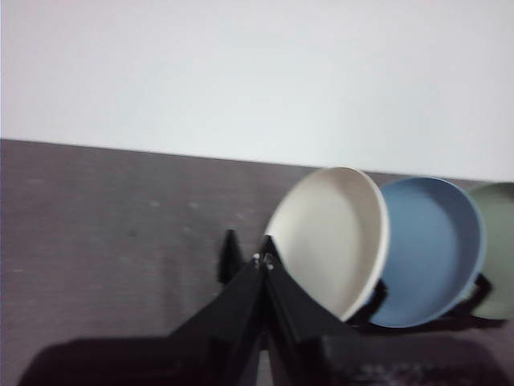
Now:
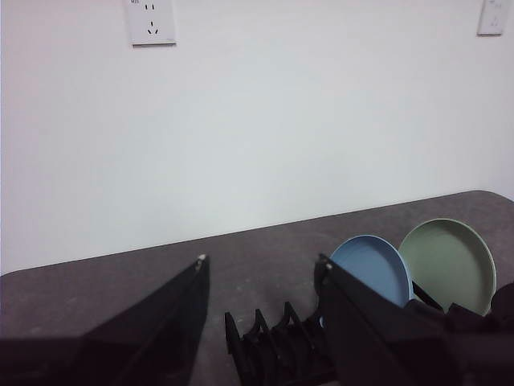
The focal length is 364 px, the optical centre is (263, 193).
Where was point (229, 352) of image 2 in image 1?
[221, 281]
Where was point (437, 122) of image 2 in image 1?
[497, 93]
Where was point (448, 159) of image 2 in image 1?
[493, 141]
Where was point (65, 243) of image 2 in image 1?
[39, 117]
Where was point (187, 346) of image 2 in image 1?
on the gripper
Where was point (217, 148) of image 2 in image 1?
[249, 49]
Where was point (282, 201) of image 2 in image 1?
[304, 139]
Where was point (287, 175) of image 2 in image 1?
[319, 109]
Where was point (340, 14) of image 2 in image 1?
out of view
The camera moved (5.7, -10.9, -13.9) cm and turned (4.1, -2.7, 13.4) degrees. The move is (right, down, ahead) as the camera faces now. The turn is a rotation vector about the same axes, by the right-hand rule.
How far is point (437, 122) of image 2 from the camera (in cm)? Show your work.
Same point in image 1: (497, 93)
Lens distortion: small
Corrected for the turn = (497, 93) rotated by (-4.1, 2.7, -13.4) degrees = (489, 64)
Parallax in y = 64 - 122 = -58 px
Pixels from centre = 64 - 193 = -129 px
Depth = (focal length * move down - pixels from centre * move ahead) / parallax = (364 * (-10.9) - (-129) * (-13.9)) / (-58) = (-3967.6 - 1793.1) / (-58) = -5760.7 / (-58) = 99.3 cm
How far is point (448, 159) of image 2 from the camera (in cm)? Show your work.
Same point in image 1: (493, 141)
Lens distortion: small
Corrected for the turn = (493, 141) rotated by (-4.1, 2.7, -13.4) degrees = (499, 111)
Parallax in x = 499 - 448 = 51 px
Pixels from centre = 499 - 263 = 236 px
Depth = (focal length * move right - pixels from centre * move ahead) / parallax = (364 * 5.7 - 236 * (-13.9)) / 51 = (2074.8 - (-3280.4)) / 51 = 5355.2 / 51 = 105.0 cm
